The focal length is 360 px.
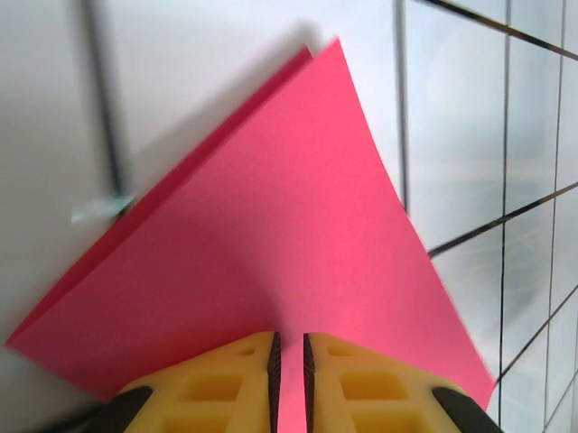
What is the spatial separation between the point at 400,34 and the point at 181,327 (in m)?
0.118

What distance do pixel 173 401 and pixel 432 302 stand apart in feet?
0.415

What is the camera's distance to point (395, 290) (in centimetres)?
13.8

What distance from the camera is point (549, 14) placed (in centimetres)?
22.2

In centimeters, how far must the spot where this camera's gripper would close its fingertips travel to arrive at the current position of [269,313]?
1.1

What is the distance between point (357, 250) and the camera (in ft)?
0.390

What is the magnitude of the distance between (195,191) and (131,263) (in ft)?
0.066

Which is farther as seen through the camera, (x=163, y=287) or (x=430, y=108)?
(x=430, y=108)

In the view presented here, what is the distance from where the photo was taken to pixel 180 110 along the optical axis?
0.076 m

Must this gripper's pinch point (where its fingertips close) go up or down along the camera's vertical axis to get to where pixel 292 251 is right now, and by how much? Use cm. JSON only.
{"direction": "up", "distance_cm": 2.5}

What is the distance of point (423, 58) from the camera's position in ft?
0.442

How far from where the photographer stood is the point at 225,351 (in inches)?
3.08

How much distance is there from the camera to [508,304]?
21.8cm

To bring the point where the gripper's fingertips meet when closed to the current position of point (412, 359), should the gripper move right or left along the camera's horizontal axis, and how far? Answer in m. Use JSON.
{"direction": "right", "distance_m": 0.051}

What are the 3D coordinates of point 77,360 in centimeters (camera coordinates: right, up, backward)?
(-4.0, -2.7, -6.6)

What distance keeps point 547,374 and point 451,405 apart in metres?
0.316

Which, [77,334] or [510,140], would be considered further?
[510,140]

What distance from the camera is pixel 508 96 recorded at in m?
0.191

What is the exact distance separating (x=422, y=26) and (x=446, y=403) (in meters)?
0.129

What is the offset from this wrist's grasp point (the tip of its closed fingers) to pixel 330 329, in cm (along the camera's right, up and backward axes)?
(1.2, -0.2, -2.1)

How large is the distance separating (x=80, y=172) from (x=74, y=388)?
0.135 feet

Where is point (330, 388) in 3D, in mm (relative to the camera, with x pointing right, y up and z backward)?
(8, -31, -64)

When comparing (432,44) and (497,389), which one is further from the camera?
(497,389)

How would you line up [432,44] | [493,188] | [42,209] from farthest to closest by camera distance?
[493,188] → [432,44] → [42,209]

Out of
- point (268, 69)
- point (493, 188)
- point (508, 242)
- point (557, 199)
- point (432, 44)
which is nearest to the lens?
point (268, 69)

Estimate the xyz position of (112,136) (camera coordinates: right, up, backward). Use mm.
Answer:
(-34, 16, -68)

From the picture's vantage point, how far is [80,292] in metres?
0.066
